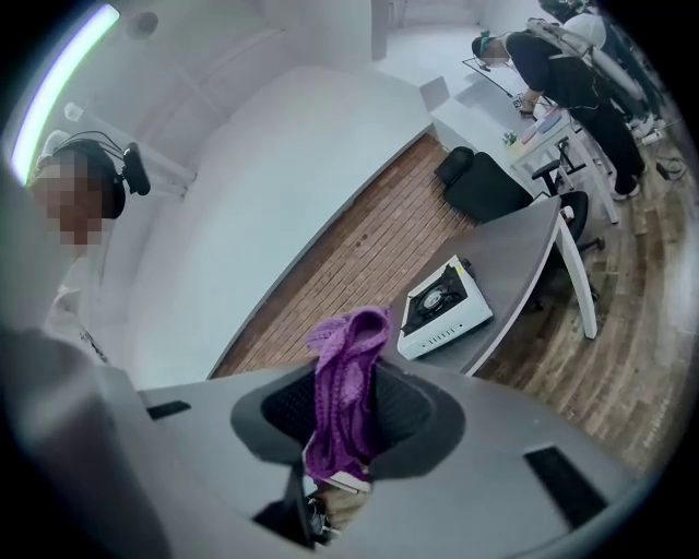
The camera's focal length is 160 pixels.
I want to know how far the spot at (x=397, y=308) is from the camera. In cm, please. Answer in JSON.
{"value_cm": 93.9}
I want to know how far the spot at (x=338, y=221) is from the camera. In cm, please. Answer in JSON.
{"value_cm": 112.7}
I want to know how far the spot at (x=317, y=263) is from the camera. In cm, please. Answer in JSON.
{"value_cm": 113.9}
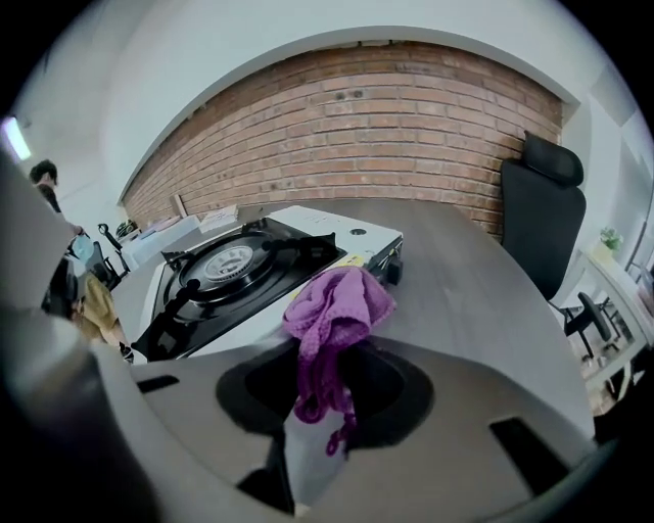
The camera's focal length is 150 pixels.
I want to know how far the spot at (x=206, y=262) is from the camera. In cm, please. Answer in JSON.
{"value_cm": 18.6}
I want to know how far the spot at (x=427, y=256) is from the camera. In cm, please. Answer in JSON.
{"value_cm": 27.4}
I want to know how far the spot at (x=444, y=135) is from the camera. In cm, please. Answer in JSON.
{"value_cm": 41.7}
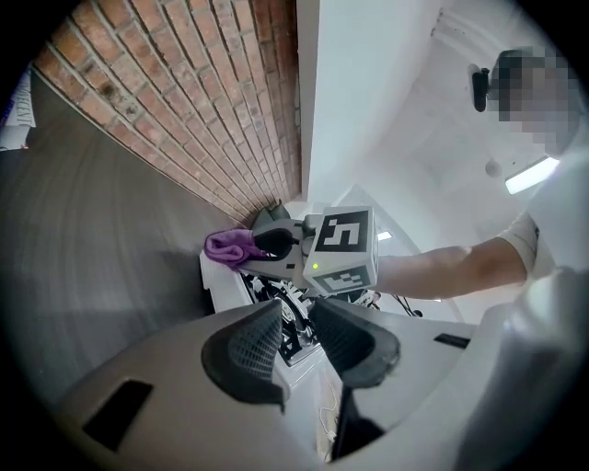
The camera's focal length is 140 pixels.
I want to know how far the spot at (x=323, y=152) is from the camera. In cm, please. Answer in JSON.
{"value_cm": 92.0}
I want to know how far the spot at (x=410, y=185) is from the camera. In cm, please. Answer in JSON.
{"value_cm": 169.2}
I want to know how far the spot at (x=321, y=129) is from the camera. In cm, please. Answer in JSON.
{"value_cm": 67.9}
